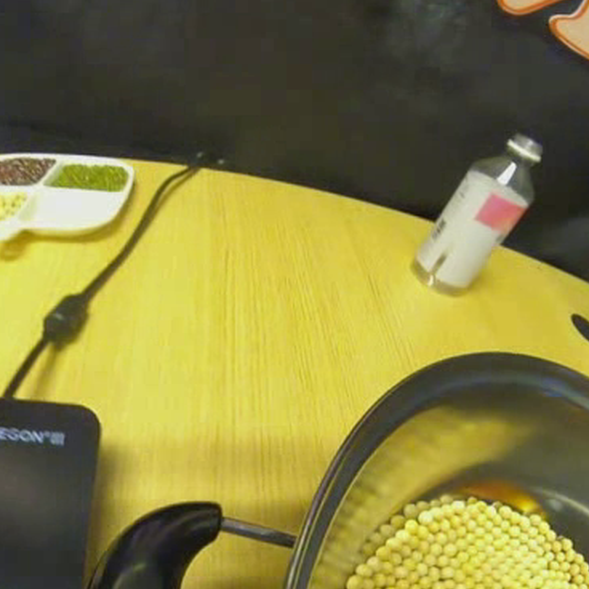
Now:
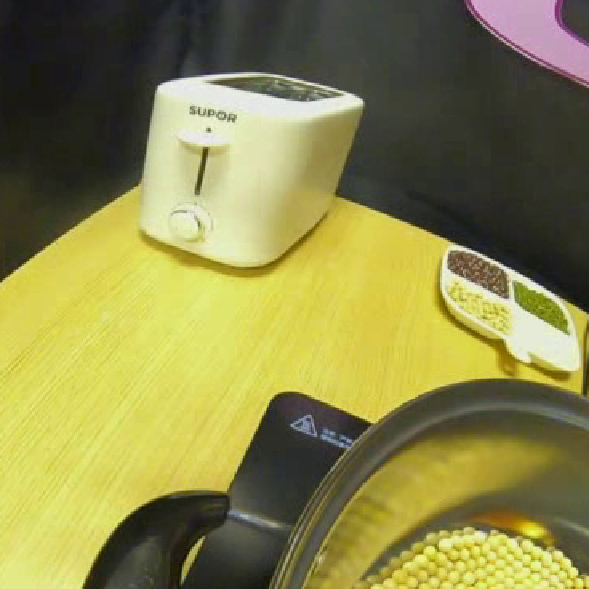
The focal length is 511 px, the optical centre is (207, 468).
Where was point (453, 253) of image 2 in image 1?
out of view
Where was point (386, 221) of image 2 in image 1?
out of view
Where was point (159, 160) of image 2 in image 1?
out of view
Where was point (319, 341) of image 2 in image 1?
out of view
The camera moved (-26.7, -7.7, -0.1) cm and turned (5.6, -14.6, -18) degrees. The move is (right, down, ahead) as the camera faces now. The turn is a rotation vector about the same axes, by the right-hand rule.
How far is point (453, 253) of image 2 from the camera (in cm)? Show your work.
Match in image 1: out of view, so can't triangulate
Depth by eye ≈ 44.5 cm
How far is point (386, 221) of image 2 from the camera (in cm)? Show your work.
Match in image 1: out of view, so can't triangulate
Depth by eye ≈ 49.6 cm
